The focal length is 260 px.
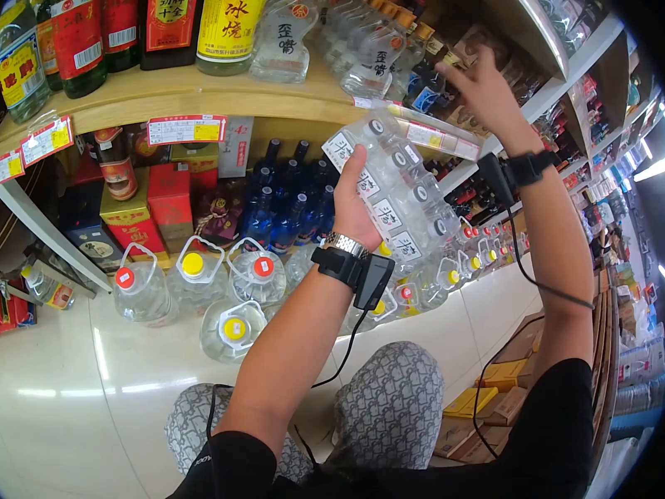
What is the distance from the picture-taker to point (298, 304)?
0.298 m

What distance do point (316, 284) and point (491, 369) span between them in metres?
1.236

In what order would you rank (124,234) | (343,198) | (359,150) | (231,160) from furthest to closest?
(231,160) > (124,234) > (343,198) > (359,150)

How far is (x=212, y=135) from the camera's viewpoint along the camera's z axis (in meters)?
0.252

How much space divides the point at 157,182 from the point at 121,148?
0.491 feet

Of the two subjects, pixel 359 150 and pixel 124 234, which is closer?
pixel 359 150

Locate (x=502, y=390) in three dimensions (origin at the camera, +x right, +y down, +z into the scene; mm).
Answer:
(790, 621, 829)

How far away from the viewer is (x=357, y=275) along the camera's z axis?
31.9 cm

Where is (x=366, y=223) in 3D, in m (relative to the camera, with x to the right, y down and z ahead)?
(0.044, -0.033, 0.324)

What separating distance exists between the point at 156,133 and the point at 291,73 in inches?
7.04

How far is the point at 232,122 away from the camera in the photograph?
1.505ft

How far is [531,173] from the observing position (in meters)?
0.214

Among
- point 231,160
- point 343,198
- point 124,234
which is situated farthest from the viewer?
point 231,160

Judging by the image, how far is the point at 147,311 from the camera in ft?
1.526

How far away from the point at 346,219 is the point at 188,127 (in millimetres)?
221

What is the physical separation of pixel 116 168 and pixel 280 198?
45.6cm

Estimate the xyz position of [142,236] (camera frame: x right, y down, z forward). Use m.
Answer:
(-0.436, -0.033, 0.471)

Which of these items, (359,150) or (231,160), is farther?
(231,160)

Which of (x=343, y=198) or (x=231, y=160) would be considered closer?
(x=343, y=198)

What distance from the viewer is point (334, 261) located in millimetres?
313

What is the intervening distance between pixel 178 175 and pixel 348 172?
34.2cm

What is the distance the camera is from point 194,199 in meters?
0.561

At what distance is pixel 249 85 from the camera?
0.241 m
